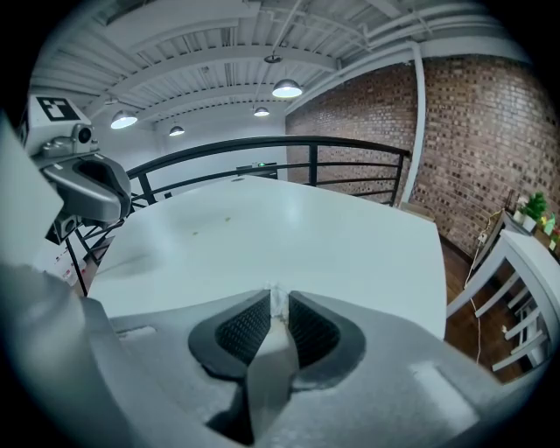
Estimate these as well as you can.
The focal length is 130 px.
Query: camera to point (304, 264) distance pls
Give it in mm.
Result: approx. 147 millimeters
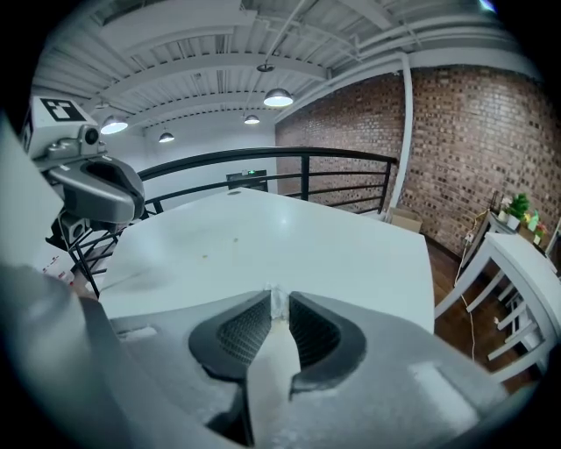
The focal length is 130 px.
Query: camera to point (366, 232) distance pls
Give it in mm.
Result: approx. 262 millimeters
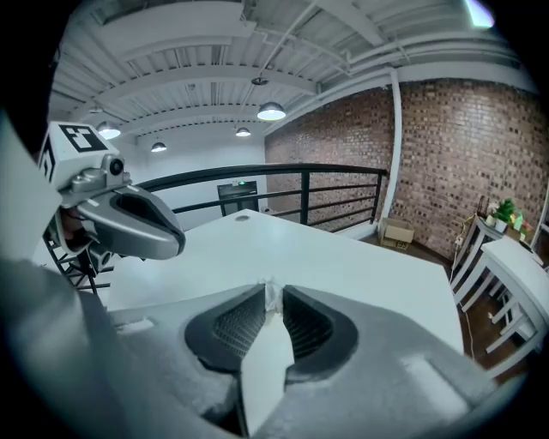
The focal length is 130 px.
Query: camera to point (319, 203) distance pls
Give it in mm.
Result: approx. 3187 millimeters
